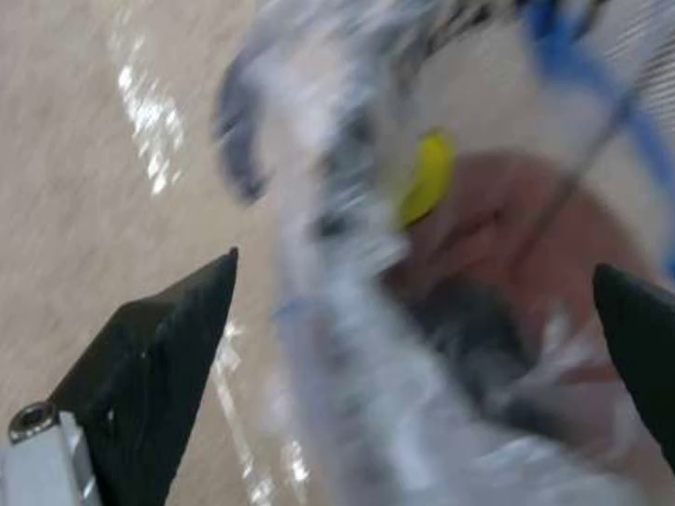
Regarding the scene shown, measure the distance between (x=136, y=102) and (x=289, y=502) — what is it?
0.311 meters

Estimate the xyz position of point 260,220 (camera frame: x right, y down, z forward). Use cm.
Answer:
(-6.8, -2.2, 42.3)

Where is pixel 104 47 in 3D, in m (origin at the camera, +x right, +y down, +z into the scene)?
(-0.227, -0.151, 0.474)

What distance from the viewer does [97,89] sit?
0.458 meters

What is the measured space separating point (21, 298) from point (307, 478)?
0.256 m

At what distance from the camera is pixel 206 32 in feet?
1.588

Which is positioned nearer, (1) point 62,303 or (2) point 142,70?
(1) point 62,303

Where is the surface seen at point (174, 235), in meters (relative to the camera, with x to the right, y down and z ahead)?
(-0.141, -0.011, 0.413)

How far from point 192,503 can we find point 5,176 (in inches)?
10.76

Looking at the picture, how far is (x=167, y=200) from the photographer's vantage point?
423 mm

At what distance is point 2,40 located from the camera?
473 mm

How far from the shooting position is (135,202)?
42.1 centimetres

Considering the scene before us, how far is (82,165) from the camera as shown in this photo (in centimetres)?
43.1

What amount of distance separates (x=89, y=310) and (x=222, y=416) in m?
0.128

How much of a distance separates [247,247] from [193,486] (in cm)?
15.3

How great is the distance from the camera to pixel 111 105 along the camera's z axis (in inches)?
17.82

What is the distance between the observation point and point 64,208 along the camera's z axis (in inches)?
16.42

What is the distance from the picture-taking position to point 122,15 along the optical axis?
19.21 inches

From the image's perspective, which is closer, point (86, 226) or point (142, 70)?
point (86, 226)

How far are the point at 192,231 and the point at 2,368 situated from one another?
6.30 inches
